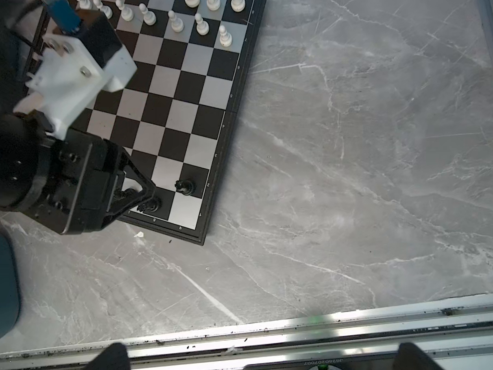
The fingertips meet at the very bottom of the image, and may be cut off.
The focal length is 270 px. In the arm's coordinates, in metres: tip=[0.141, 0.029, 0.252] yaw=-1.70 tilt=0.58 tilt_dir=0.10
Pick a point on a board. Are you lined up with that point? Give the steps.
Board: at (170, 119)
Going straight down, the gripper lands at: (287, 264)
Gap right in the picture ≈ -0.145 m
Gap up in the picture ≈ 0.172 m
Picture right, in the arm's axes = (cos(yaw), sin(yaw)) = (cos(-1.70), sin(-1.70)) = (-0.129, -0.992)
Picture up, in the arm's axes = (-sin(yaw), cos(yaw)) = (0.992, -0.129)
Move = gap right · picture right + gap up · picture up = -0.145 · (-0.129, -0.992) + 0.172 · (0.992, -0.129) = (0.189, 0.122) m
New position = tip + move = (0.141, 0.029) + (0.189, 0.122) = (0.330, 0.151) m
Length of the move = √(0.189² + 0.122²) = 0.225 m
Lined up (within 0.02 m)? 0.225 ≥ 0.02, so no
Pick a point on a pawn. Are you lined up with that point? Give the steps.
Pawn: at (203, 27)
Going straight down, the gripper lands at: (287, 264)
Gap right in the picture ≈ -0.103 m
Gap up in the picture ≈ 0.280 m
Picture right, in the arm's axes = (cos(yaw), sin(yaw)) = (cos(-1.70), sin(-1.70)) = (-0.129, -0.992)
Picture up, in the arm's axes = (-sin(yaw), cos(yaw)) = (0.992, -0.129)
Move = gap right · picture right + gap up · picture up = -0.103 · (-0.129, -0.992) + 0.280 · (0.992, -0.129) = (0.291, 0.066) m
New position = tip + move = (0.141, 0.029) + (0.291, 0.066) = (0.432, 0.095) m
Length of the move = √(0.291² + 0.066²) = 0.298 m
Lined up (within 0.02 m)? 0.298 ≥ 0.02, so no
